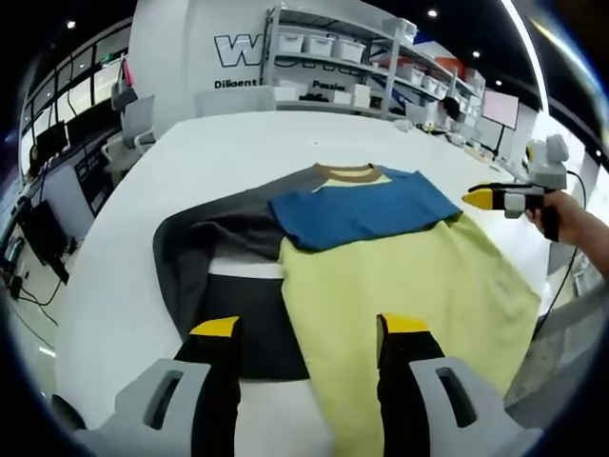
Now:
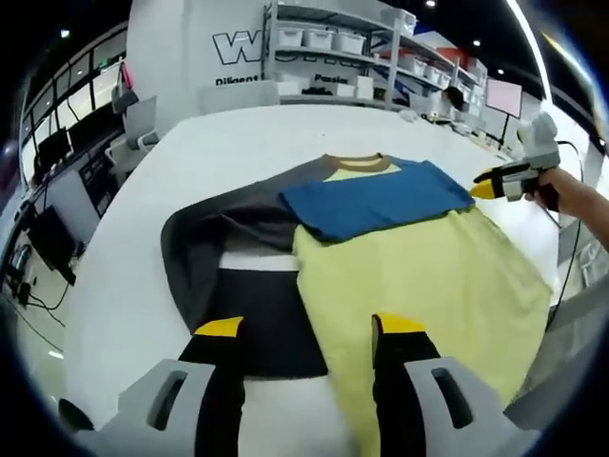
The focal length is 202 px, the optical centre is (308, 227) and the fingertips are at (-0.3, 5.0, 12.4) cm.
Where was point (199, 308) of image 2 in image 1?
[188, 311]
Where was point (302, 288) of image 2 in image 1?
[286, 295]
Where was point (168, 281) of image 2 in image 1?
[160, 284]
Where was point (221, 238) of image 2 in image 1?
[211, 244]
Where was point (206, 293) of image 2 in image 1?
[196, 298]
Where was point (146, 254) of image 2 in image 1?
[138, 258]
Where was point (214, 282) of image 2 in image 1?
[204, 287]
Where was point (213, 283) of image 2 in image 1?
[203, 288]
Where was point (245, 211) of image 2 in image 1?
[235, 219]
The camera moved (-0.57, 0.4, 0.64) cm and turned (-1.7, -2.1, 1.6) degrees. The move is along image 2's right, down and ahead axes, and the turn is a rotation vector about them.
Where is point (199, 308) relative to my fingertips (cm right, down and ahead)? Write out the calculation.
Match in image 1: (188, 311)
Lens distortion: too large to triangulate
Estimated depth ≈ 12.7 cm
Right of the camera ≈ -8.2 cm
Down from the camera ≈ 6.0 cm
From the fingertips = (right, down, depth) - fingertips = (-8.2, 6.0, 12.7) - (-0.3, 5.0, 12.4) = (-7.9, 1.0, 0.3) cm
If I closed now, would that point be between the fingertips? no
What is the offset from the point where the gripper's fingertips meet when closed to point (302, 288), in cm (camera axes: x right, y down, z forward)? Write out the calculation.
Match in image 1: (286, 295)
Lens distortion: small
Corrected for the turn = (286, 295) rotated by (1.7, 2.1, -1.6) degrees = (295, 289)
Parallax in x = 295 - 302 = -7 px, too small to triangulate
Estimated depth ≈ 15.2 cm
Right of the camera = (x - centre x) × depth / focal length = (302 - 308) × 15.2 / 202 = -0.5 cm
Down from the camera = (y - centre y) × depth / focal length = (288 - 227) × 15.2 / 202 = 4.6 cm
From the fingertips = (right, down, depth) - fingertips = (-0.5, 4.6, 15.2) - (-0.3, 5.0, 12.4) = (-0.2, -0.4, 2.8) cm
If I closed now, would that point be between the fingertips? no
